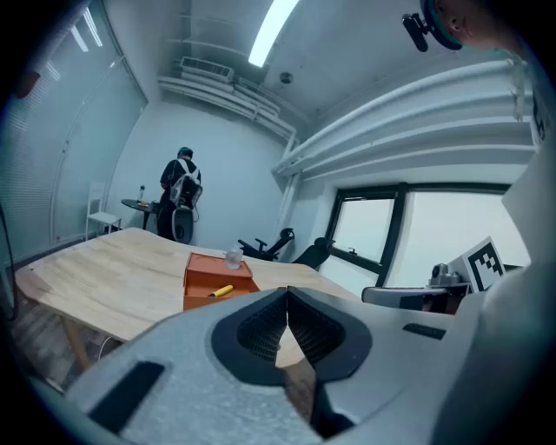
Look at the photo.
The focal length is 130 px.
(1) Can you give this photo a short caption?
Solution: Gripper view of an office room
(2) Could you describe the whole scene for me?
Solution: This is a wide fisheye view of a room with pale walls, large pipes near the ceiling and dark-framed windows on the right. A light wooden table stands in front of the gripper, with an orange-red box, a yellow item and a clear container on it. In the background, someone in dark clothes wearing a harness or backpack stands near a small dark table and a white chair.
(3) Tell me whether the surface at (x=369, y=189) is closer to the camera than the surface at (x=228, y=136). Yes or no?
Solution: Yes
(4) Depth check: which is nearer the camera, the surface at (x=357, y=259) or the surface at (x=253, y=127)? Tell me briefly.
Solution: Closer: the surface at (x=357, y=259)
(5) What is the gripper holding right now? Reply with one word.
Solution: Nothing
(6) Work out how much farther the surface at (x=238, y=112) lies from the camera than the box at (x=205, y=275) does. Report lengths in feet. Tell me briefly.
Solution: About 4.8 feet further away.
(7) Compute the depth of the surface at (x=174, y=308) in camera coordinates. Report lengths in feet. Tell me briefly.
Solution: That's 0.8 feet.
